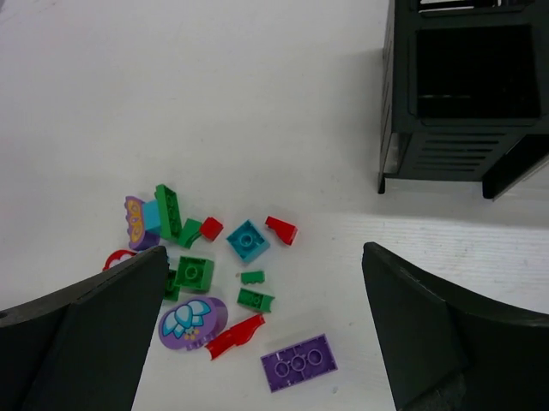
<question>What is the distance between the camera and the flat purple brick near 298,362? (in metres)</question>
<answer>0.304</answer>
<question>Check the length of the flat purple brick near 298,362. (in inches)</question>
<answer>2.5</answer>
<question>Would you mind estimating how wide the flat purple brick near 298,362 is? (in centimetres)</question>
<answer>3.1</answer>
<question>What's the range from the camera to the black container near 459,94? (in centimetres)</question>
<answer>31.9</answer>
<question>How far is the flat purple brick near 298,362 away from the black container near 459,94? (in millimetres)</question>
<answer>292</answer>
